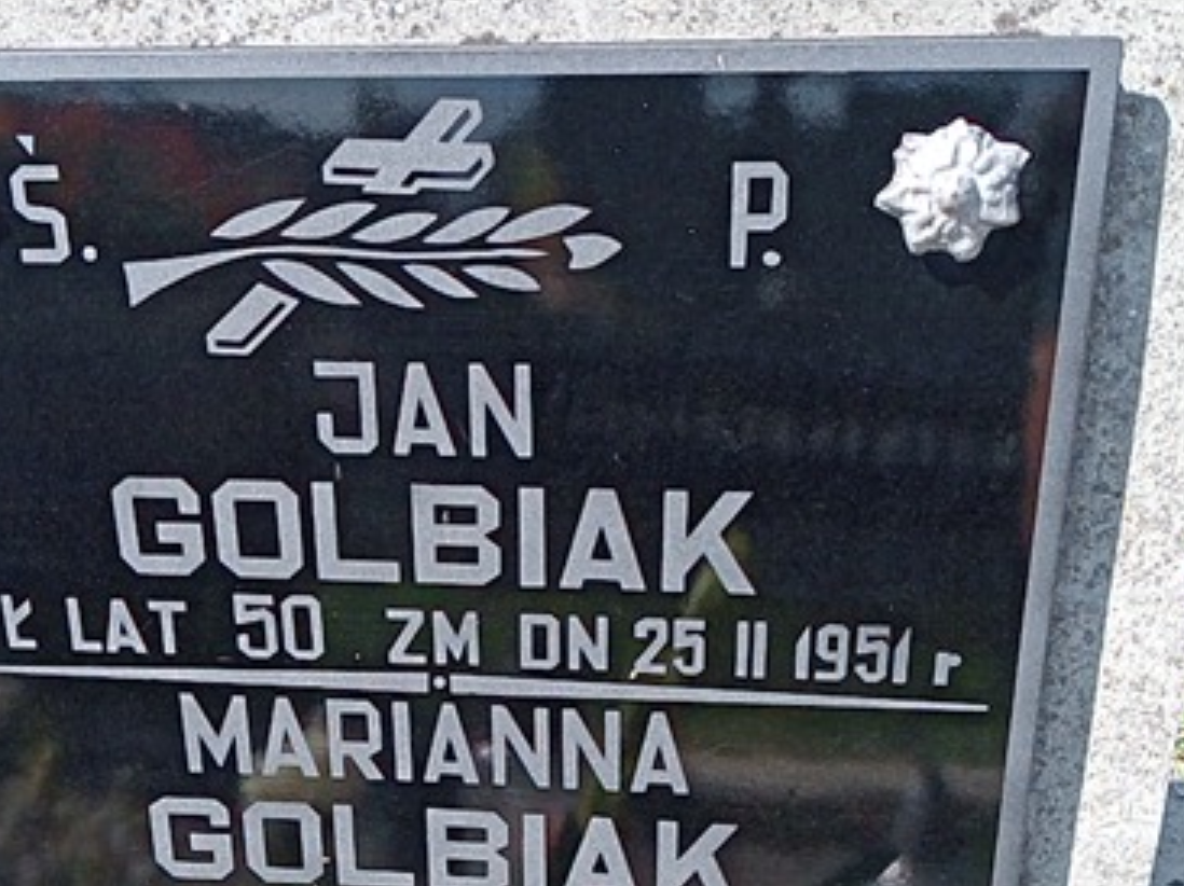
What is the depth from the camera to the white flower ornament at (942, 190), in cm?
57.7
